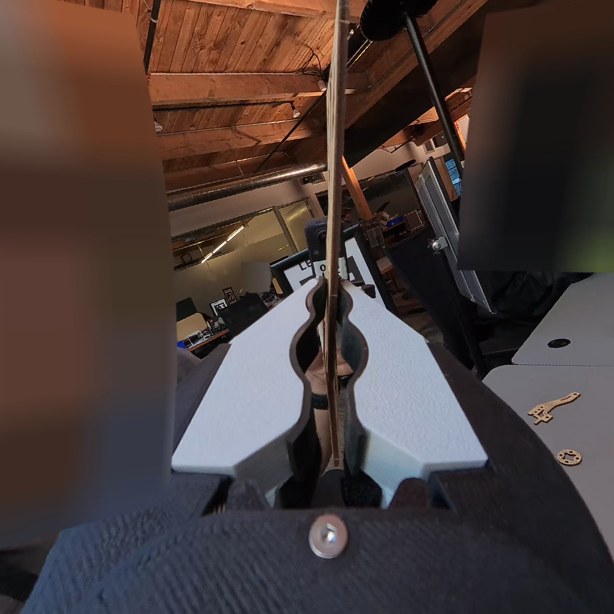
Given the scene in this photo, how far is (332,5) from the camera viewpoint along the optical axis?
3248mm

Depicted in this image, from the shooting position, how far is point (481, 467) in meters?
0.061

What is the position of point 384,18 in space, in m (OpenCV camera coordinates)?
(0.356, -1.288, 1.445)

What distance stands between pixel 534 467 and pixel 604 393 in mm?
479

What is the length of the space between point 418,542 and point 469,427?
2.9cm

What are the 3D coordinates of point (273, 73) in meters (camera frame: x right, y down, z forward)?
(-0.403, -3.016, 4.320)

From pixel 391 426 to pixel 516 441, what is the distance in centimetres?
2.6

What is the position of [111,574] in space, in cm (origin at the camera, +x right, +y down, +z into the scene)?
(-2.7, 3.8, 4.9)

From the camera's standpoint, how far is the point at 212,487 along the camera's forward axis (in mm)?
62

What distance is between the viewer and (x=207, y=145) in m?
5.042

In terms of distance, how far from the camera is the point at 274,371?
87 millimetres

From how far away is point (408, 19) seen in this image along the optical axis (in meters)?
1.412

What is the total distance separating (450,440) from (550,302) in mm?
914

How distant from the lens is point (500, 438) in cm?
6.5

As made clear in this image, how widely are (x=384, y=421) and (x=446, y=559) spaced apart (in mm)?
28

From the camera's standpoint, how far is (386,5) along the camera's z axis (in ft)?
4.501

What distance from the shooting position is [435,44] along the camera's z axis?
4320 millimetres

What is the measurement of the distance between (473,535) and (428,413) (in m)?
0.027
